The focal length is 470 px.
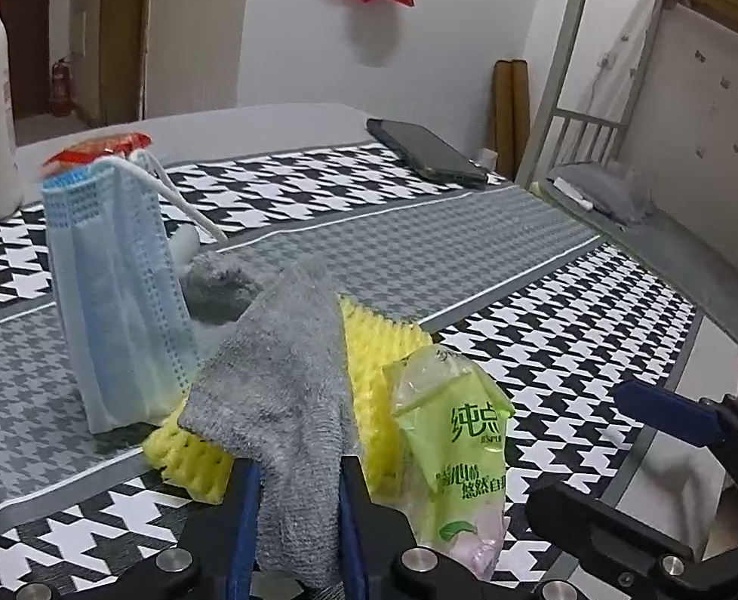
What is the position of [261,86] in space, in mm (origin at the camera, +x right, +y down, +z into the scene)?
(-307, -671, 1308)

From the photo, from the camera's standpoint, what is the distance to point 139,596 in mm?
58

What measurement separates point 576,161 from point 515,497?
1.829 m

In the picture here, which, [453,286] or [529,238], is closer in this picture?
[453,286]

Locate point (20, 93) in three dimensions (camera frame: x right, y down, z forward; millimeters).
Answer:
(-2531, -1699, 2546)

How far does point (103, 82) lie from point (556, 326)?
9.273 feet

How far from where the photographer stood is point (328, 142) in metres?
0.463

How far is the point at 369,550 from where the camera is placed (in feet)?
0.259

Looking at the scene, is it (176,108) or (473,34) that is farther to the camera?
(473,34)

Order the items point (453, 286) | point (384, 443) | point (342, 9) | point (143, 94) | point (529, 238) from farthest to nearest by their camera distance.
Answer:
point (143, 94) → point (342, 9) → point (529, 238) → point (453, 286) → point (384, 443)

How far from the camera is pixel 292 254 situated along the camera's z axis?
266mm

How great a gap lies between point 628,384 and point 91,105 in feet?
10.446

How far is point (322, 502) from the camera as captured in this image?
0.104 m

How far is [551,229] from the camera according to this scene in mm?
410

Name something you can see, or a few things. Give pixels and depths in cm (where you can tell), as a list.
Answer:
- yellow sponge (378, 385)
- phone (427, 150): 46.8 cm
- blue mask (116, 295): 12.5 cm
- grey cloth (282, 385): 13.0 cm
- green tissue pack (450, 438): 12.5 cm
- houndstooth tablecloth (554, 355): 25.2 cm

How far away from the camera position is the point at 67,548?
0.108 m

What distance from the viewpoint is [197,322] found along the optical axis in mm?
195

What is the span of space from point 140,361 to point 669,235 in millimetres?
1894
